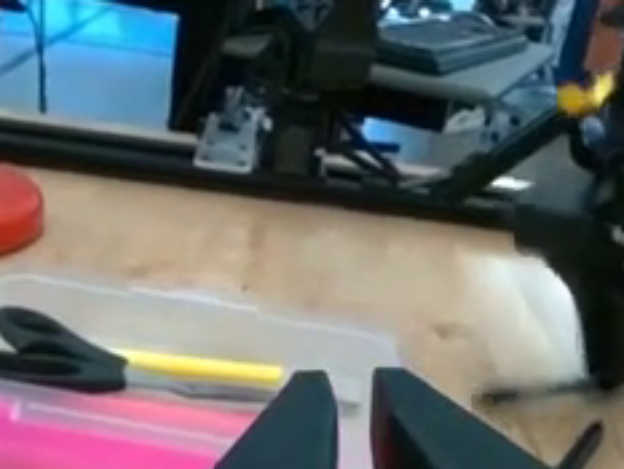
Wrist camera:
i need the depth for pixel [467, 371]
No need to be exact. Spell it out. fifty-two centimetres
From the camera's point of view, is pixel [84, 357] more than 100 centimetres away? no
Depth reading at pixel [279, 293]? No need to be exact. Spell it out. fifty-nine centimetres
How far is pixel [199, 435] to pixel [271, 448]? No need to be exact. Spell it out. thirty-one centimetres
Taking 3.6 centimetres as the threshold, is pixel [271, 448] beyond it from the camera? yes
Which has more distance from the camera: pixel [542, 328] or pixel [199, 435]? pixel [542, 328]
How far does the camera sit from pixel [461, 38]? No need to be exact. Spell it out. one hundred twenty-four centimetres
